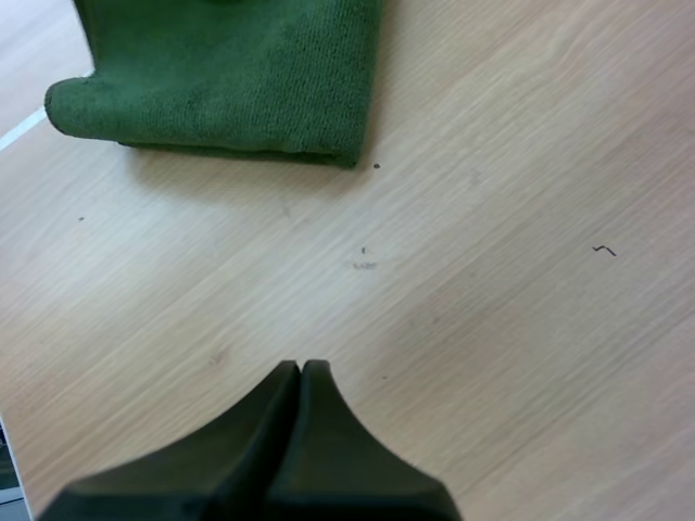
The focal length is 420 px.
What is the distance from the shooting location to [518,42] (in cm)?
23.6

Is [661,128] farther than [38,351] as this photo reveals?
No

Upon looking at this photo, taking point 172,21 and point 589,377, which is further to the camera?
point 172,21

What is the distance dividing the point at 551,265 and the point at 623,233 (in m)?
0.036

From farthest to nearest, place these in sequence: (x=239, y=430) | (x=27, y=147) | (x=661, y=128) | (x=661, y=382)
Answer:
1. (x=27, y=147)
2. (x=661, y=128)
3. (x=661, y=382)
4. (x=239, y=430)

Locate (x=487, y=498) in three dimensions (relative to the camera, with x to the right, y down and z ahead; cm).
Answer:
(5.5, 9.7, 17.2)

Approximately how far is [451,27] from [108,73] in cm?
21.0

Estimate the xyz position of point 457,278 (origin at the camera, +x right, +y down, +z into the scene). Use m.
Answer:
(0.050, 0.007, 0.202)

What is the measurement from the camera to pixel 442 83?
23.8cm

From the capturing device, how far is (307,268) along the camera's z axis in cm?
22.1

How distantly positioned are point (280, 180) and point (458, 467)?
172mm

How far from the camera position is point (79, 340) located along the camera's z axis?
238mm

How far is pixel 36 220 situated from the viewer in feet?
0.895

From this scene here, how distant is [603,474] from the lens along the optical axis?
16.6 centimetres

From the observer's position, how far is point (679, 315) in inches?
6.98

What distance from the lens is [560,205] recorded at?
20.2 cm

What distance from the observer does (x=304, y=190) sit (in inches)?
9.29

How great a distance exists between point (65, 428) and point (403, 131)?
0.243 meters

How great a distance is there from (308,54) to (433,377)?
17.8cm

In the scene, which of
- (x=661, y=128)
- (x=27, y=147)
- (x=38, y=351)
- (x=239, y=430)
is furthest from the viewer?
(x=27, y=147)

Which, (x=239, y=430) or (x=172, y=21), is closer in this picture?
(x=239, y=430)

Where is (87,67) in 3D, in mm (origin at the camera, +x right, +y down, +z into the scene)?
(-196, -146, 308)

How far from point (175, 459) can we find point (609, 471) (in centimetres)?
17.4
